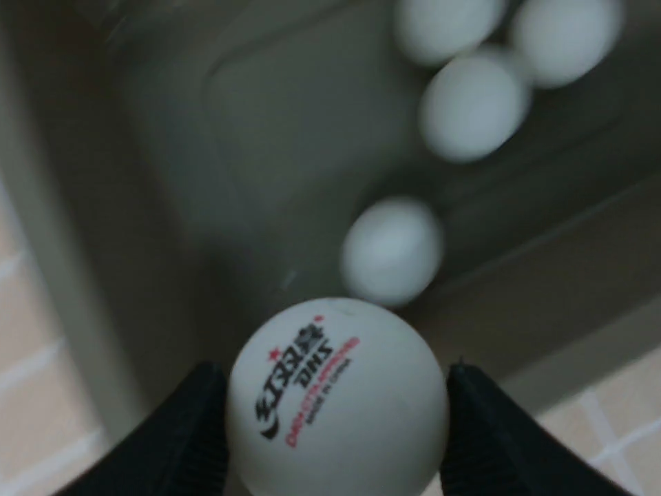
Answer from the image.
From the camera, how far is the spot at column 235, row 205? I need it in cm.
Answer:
Depth: 27 centimetres.
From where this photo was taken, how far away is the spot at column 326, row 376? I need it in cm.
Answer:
The camera is 9 centimetres from the spot at column 326, row 376.
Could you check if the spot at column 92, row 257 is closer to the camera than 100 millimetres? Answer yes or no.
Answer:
No.
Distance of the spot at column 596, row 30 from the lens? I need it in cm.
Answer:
25 centimetres from the camera.
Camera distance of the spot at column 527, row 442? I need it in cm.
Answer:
9 centimetres from the camera.
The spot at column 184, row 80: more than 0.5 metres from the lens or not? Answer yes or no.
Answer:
No.
